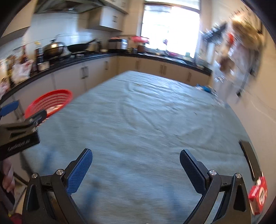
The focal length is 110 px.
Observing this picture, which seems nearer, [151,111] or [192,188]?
[192,188]

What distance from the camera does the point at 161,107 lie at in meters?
0.322

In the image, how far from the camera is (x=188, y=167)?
83mm

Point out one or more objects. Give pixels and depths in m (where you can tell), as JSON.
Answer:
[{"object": "red carton", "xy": [258, 194]}, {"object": "cloth-covered desk", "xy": [138, 112], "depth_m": 0.286}]

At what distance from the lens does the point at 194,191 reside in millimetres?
125

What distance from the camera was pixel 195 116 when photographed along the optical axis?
1.012 feet

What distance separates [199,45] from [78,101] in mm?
2050

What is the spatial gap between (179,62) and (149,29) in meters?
1.063

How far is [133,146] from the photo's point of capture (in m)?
0.195

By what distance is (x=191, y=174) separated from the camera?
7.6cm

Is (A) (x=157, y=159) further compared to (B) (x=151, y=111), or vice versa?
(B) (x=151, y=111)

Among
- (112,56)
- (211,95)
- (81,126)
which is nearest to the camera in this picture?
(81,126)

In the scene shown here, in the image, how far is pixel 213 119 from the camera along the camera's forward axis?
1.023ft

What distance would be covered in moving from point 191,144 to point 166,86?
361mm

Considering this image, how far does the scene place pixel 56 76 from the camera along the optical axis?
2.147 feet

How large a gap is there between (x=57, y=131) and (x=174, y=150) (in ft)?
0.855

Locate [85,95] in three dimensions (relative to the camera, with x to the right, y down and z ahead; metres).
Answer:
(-0.177, -0.083, 0.332)

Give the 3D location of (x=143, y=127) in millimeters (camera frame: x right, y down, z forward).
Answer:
(16, 19, 242)
